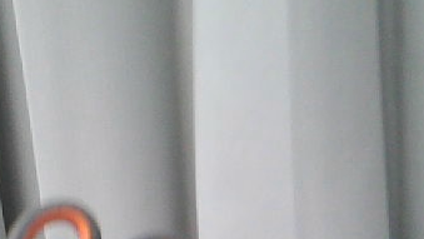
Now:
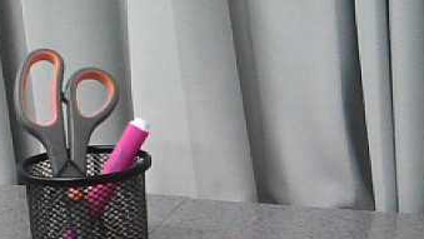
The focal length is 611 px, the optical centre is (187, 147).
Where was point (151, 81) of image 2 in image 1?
[233, 165]
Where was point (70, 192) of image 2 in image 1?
out of view
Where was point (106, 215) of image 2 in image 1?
out of view
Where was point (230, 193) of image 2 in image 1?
out of view
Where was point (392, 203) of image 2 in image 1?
out of view
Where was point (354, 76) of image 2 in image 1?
out of view
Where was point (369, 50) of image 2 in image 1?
out of view
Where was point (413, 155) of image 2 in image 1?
out of view
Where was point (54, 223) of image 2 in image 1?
out of view
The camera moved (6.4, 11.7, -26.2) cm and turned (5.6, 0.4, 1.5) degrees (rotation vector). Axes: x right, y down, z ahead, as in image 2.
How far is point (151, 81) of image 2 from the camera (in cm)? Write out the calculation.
Match in image 1: (233, 165)
Lens distortion: small
Without the rotation = (233, 165) rotated by (-5.6, -0.4, -1.5) degrees = (230, 224)
Disparity in y = 224 − 81 = 143 px
Pixels from centre = 224 − 147 = 77 px
Depth = (focal length × move down − pixels from centre × move ahead) ÷ disparity = (611 × 11.7 − 77 × (-26.2)) ÷ 143 = (7148.7 − (-2017.4)) ÷ 143 = 9166.1 ÷ 143 = 64.1 cm
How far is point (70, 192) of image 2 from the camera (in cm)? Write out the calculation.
Match in image 1: out of view, so can't triangulate
Depth by eye ≈ 38.7 cm
